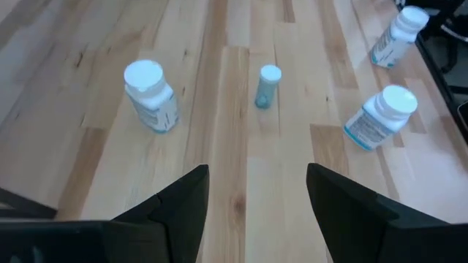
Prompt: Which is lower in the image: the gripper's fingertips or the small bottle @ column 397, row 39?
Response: the gripper's fingertips

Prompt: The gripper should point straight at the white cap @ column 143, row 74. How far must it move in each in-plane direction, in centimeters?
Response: 10.6 to the left, 3.1 up

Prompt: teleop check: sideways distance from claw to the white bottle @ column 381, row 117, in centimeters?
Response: 15.5 to the right

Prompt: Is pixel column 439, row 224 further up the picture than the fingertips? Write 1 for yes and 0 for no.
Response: 0

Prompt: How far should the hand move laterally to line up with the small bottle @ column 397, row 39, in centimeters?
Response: 23.5 to the right

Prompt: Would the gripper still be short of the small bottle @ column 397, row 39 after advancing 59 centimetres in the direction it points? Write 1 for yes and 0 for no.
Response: 0

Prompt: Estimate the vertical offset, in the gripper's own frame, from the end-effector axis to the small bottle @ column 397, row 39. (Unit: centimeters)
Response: 6.9 up

